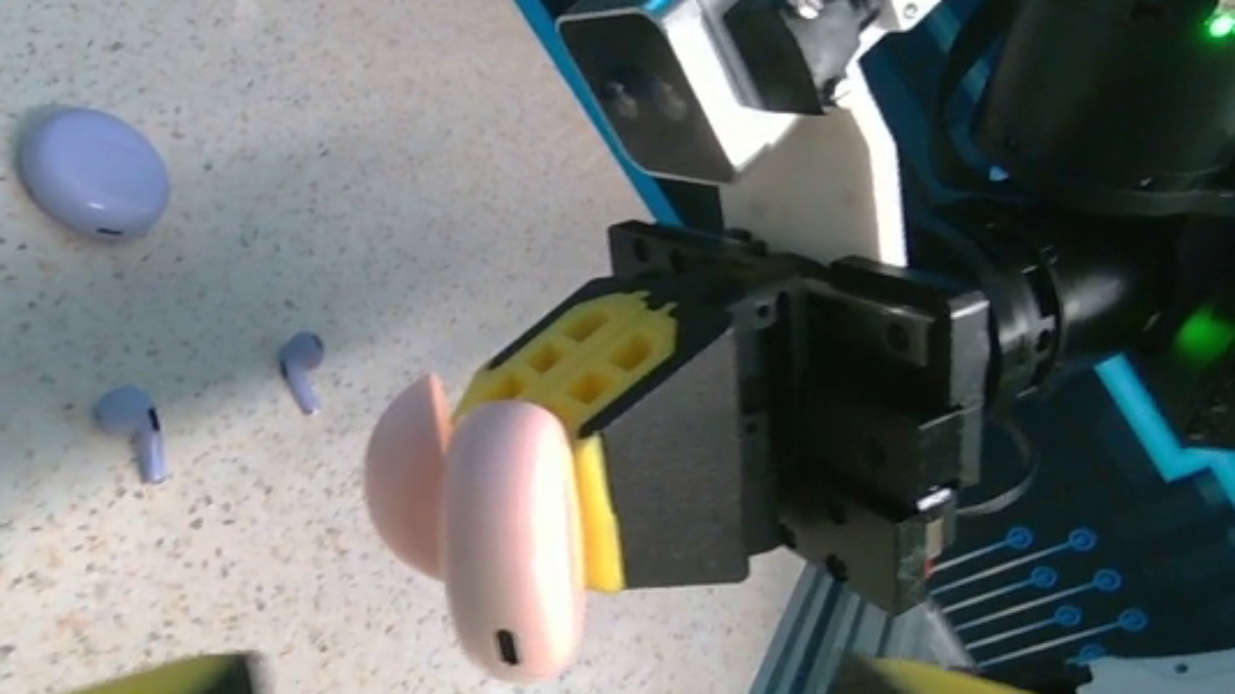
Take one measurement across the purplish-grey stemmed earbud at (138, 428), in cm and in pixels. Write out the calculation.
True size ≈ 2.9 cm
Edge pixels: (107, 392), (166, 460)
Size in pixels = √((166 - 107)² + (460 - 392)²) = 90 px
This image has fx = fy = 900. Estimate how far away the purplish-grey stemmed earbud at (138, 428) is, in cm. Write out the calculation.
Distance from the camera = focal length · true size / size in pixels = 900 · 2.9 / 90 = 29.0 cm
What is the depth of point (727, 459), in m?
0.183
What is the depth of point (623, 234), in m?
0.235
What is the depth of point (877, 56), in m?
0.656
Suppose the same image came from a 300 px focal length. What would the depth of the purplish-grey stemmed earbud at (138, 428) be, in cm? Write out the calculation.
Distance from the camera = focal length · true size / size in pixels = 300 · 2.9 / 90 = 9.7 cm
